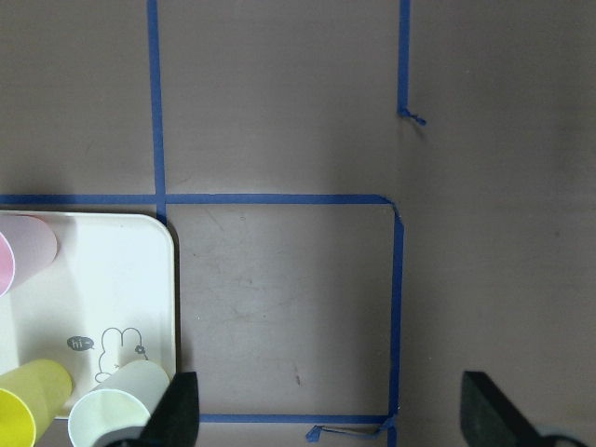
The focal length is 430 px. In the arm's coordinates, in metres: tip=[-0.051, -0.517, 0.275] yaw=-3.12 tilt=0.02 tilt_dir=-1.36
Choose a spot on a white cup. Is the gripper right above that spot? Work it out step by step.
White cup: at (104, 405)
Going straight down, the gripper lands at: (316, 256)
Offset right in the image ≈ -0.211 m
Offset up in the image ≈ -0.139 m
Image right, in the arm's axes = (cos(yaw), sin(yaw)) = (cos(-3.12), sin(-3.12)) = (-1.000, -0.022)
Image up, in the arm's axes = (-sin(yaw), cos(yaw)) = (0.022, -1.000)
Move = offset right · image right + offset up · image up = -0.211 · (-1.000, -0.022) + (-0.139) · (0.022, -1.000) = (0.208, 0.144) m
Goal = tip + move = (-0.051, -0.517) + (0.208, 0.144) = (0.157, -0.373) m
Distance to move = √(0.208² + 0.144²) = 0.253 m
Lined up (within 0.02 m)? 0.253 ≥ 0.02, so no
